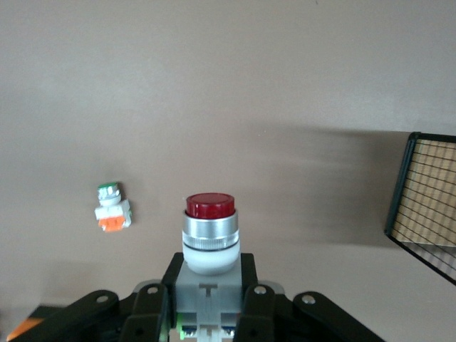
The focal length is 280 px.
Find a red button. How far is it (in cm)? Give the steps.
Location: (211, 206)
Edge pixels: (187, 206), (234, 206)
Apparent size = 234 - 187 = 47 px
True size ≈ 2.3 cm
Distance = focal length × true size / apparent size = 280 × 2.3 / 47 = 13.7 cm
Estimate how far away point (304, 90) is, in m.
0.37
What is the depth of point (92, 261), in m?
0.42
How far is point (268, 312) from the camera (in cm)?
9.8
